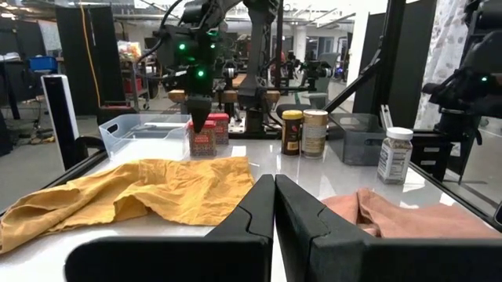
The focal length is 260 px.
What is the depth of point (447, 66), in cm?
248.8
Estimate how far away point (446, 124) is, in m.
0.778
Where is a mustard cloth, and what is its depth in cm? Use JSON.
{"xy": [192, 191], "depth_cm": 45.5}
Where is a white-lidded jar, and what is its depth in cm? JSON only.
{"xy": [396, 145], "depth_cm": 47.7}
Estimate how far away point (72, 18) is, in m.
3.284
